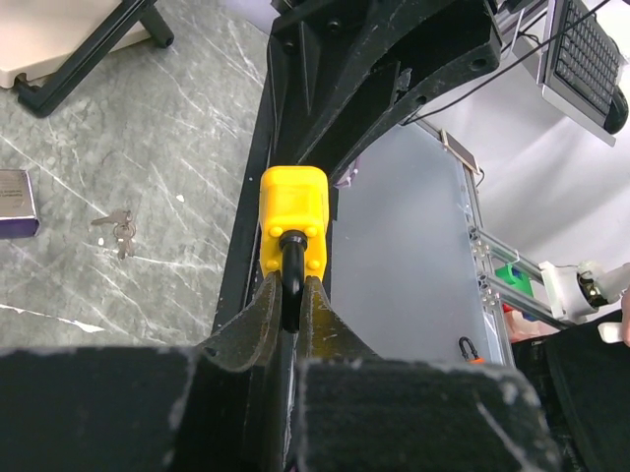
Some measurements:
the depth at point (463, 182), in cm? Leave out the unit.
96.5

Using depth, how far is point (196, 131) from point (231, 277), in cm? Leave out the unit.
20.9

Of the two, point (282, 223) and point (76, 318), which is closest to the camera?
point (282, 223)

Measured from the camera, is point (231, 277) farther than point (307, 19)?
Yes.

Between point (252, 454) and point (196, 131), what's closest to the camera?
point (252, 454)

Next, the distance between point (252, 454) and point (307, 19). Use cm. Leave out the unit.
19.1

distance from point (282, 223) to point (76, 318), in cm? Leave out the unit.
30.1

